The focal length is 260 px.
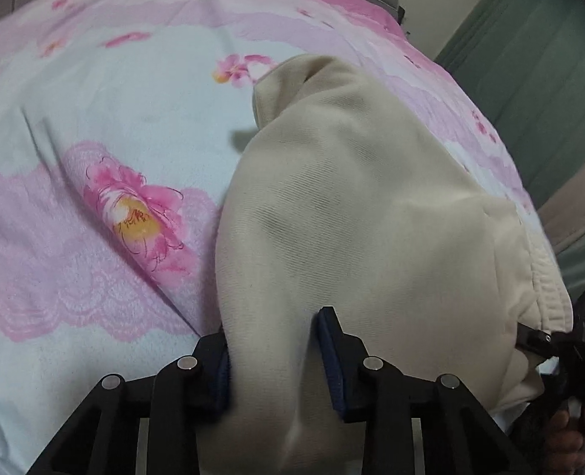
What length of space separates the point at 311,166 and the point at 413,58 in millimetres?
865

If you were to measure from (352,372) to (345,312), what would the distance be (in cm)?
5.2

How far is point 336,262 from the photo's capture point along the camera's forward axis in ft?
0.41

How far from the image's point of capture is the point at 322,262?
12.0cm

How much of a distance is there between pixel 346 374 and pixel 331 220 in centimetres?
7.3

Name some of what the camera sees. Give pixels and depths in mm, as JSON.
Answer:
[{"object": "flowered bedsheet", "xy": [70, 139], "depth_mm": 122}]

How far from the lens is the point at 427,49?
1716 mm

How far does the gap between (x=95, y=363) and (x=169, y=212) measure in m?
0.10

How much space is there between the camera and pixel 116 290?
0.11 m

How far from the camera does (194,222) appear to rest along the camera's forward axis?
0.14 meters

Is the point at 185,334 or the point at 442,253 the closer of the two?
the point at 185,334

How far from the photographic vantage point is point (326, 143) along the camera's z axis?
0.13 m

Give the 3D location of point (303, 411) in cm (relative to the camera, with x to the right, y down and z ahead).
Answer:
(0.6, 7.7, 9.8)

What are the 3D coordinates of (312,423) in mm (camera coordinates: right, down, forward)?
(10, 83, 96)

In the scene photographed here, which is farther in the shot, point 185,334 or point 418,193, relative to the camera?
point 418,193

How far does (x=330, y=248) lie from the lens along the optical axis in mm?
123

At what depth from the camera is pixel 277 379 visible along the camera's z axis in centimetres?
8.3

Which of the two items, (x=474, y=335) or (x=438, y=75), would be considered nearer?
(x=474, y=335)
